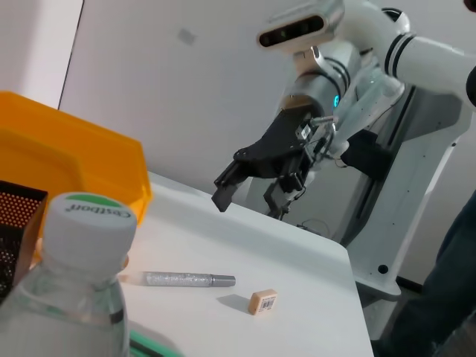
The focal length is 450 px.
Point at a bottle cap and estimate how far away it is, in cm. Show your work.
Pixel: (90, 228)
Endpoints: (45, 221), (131, 242)
Apparent span = √((131 - 45)² + (242 - 221)²) = 89 px
Physical span ≈ 3.0 cm
Distance from the camera = focal length × physical span / apparent span = 450 × 3.0 / 89 = 15.2 cm
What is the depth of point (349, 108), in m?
1.946
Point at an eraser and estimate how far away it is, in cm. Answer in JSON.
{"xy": [263, 300], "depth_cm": 48.6}
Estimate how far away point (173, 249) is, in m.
0.574
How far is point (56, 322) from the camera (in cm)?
16.2
